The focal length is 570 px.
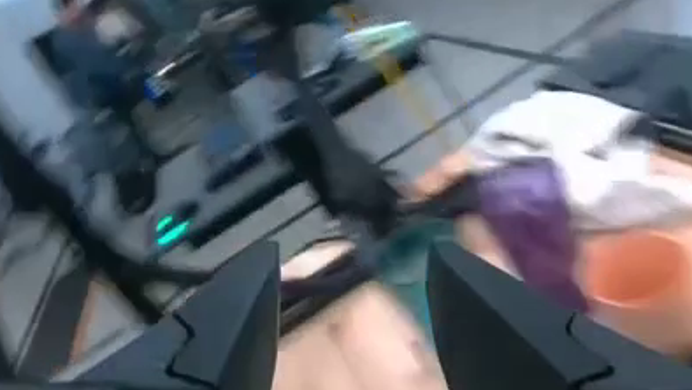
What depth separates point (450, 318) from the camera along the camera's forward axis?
0.317 ft

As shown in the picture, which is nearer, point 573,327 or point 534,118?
point 573,327

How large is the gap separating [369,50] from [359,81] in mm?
95

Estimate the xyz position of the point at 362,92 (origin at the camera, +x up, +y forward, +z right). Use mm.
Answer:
(221, 1215, 34)

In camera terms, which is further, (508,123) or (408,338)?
(508,123)

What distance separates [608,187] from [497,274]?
0.675 meters

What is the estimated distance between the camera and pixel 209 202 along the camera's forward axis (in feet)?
4.274

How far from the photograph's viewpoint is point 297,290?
0.879 m

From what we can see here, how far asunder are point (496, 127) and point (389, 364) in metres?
0.374

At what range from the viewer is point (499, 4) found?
13.390ft

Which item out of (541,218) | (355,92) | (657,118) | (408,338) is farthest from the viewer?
(355,92)

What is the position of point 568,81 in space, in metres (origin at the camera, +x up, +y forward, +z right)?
(0.286, 1.446, 0.556)

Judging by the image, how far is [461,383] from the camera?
0.301 feet

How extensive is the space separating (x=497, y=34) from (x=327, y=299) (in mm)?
3195

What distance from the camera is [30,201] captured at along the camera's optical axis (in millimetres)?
694

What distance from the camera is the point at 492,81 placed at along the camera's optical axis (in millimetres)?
3186

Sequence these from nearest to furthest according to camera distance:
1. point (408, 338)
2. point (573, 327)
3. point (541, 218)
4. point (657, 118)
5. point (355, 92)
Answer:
point (573, 327) < point (541, 218) < point (408, 338) < point (657, 118) < point (355, 92)

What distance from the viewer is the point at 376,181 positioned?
0.547 m

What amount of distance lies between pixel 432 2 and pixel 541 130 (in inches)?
171.44

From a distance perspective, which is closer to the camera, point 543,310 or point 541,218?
point 543,310

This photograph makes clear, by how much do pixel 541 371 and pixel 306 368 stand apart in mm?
747

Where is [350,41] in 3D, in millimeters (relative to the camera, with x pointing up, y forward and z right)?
(357, 1306, 9)

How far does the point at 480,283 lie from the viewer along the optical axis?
0.289ft
